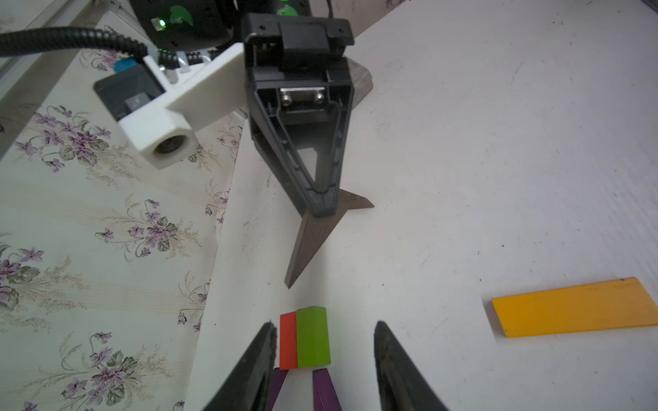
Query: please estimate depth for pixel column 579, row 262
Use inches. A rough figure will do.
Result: 8 inches
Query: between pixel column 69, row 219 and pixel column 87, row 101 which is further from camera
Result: pixel column 87, row 101
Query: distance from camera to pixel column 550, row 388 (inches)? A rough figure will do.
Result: 7 inches
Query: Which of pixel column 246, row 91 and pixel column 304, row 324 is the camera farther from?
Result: pixel column 304, row 324
